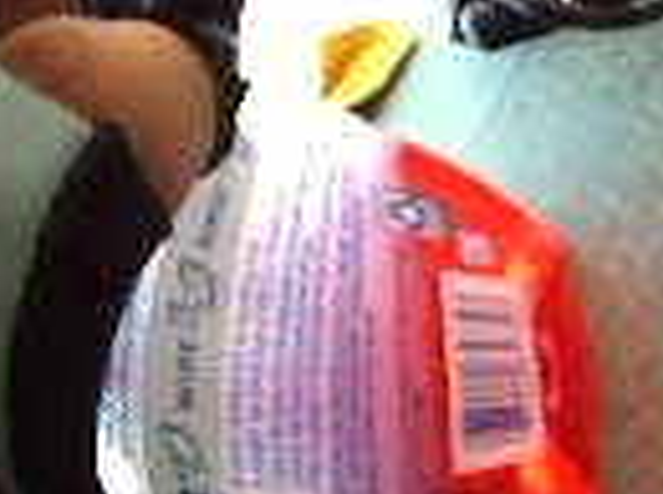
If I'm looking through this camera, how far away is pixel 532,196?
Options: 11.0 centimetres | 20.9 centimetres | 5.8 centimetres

11.0 centimetres

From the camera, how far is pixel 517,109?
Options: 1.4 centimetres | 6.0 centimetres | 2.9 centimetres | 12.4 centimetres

12.4 centimetres

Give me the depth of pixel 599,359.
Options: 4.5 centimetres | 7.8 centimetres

7.8 centimetres

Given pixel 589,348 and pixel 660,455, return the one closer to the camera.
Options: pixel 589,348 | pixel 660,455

pixel 660,455

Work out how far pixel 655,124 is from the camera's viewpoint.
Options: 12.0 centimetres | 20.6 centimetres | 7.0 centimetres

7.0 centimetres

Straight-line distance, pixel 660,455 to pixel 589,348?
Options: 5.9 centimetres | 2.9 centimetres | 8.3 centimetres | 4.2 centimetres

2.9 centimetres

